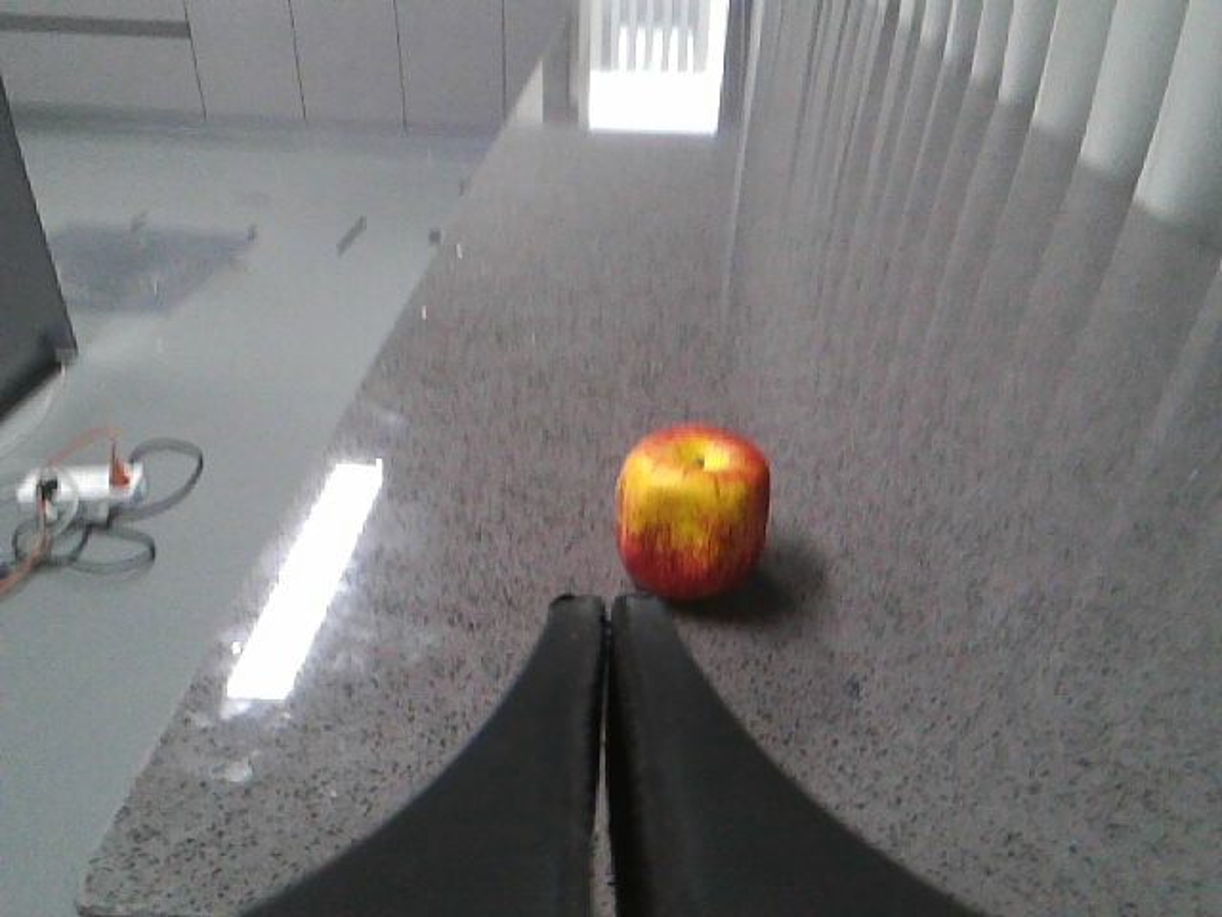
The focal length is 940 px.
Would the apple go between two walls 5 inches apart? Return JSON. -> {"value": true}
